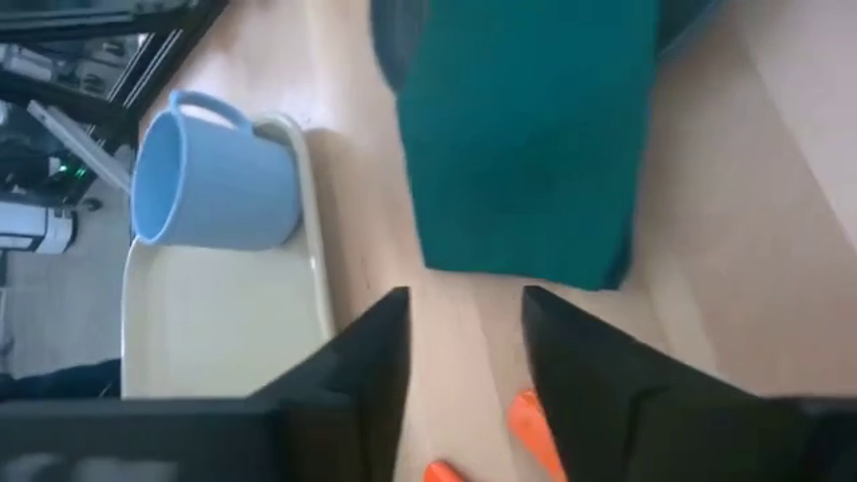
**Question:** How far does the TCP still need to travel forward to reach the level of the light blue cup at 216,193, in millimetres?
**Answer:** 158 millimetres

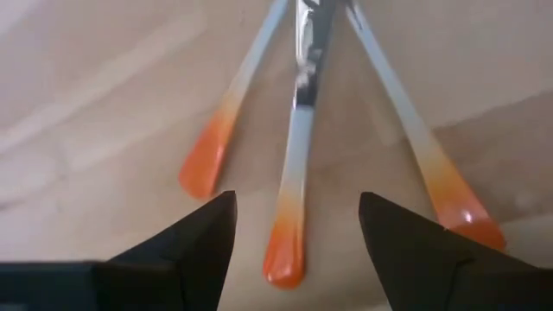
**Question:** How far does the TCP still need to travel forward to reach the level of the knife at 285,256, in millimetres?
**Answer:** 21 millimetres

